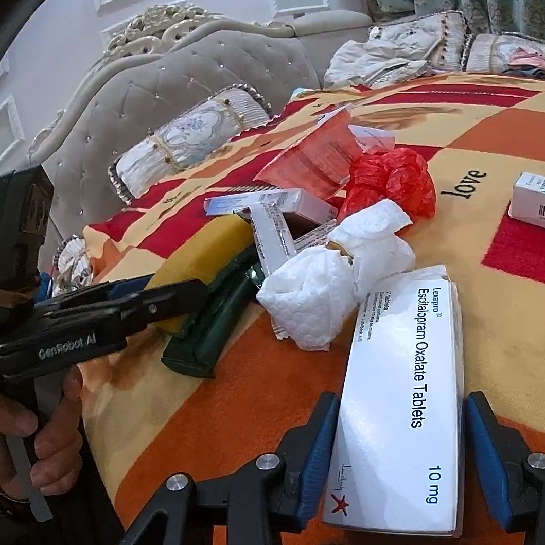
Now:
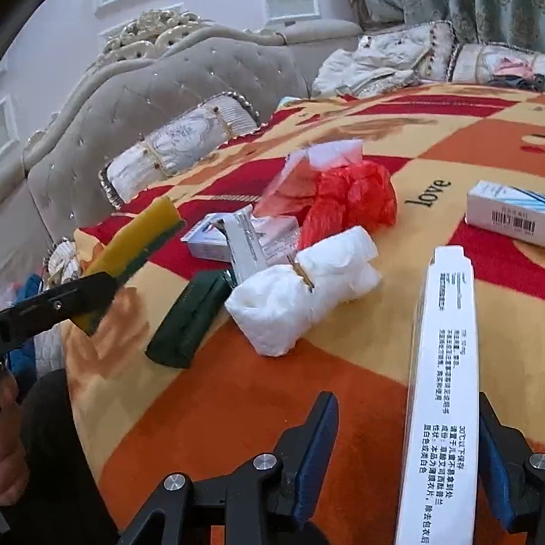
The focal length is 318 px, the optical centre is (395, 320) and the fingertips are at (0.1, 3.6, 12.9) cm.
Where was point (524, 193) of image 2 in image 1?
out of view
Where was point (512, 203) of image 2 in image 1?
out of view
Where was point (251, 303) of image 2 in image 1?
[285, 289]
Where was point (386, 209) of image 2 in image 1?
[425, 200]
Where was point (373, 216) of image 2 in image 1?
[412, 208]
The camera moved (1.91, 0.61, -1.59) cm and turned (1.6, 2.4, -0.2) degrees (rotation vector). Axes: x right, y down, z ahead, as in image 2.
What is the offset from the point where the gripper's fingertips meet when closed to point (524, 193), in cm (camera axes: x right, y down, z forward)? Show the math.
Match in image 1: out of view, so can't triangulate
Estimated depth: about 20.2 cm
Right of the camera: about 9.2 cm
Down from the camera: about -9.2 cm
Offset = (right, down, depth) - fingertips = (9.2, -9.2, 20.2) - (0.1, 3.6, 12.9) = (9.1, -12.8, 7.3) cm
Between the fingers? no
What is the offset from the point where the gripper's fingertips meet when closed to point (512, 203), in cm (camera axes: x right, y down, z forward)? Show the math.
Match in image 1: out of view, so can't triangulate
Estimated depth: about 19.5 cm
Right of the camera: about 7.9 cm
Down from the camera: about -8.0 cm
Offset = (right, down, depth) - fingertips = (7.9, -8.0, 19.5) - (0.1, 3.6, 12.9) = (7.8, -11.6, 6.6) cm
Between the fingers? no
